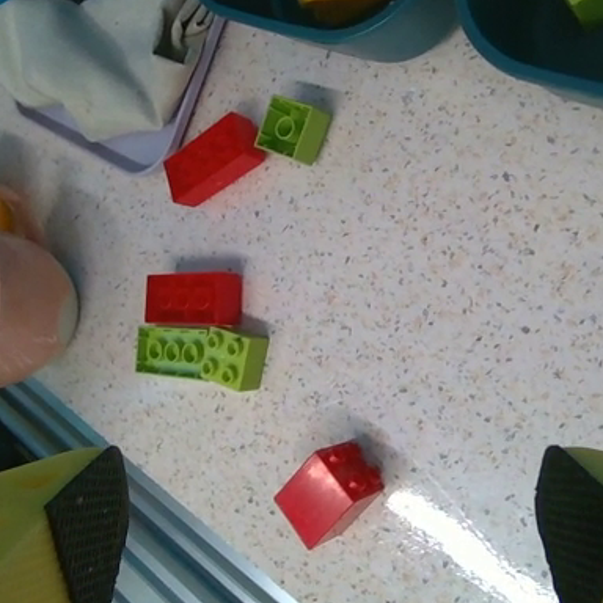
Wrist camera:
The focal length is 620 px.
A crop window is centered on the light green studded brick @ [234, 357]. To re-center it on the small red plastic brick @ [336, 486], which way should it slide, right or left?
right
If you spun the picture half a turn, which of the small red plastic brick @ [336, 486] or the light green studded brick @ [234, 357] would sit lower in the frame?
the light green studded brick
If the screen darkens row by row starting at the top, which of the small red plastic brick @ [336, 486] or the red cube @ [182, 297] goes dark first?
the red cube
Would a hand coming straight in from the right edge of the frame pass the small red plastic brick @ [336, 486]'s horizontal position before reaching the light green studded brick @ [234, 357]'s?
yes
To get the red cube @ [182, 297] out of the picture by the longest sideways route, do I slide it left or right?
right
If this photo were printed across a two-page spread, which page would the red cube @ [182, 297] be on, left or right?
left
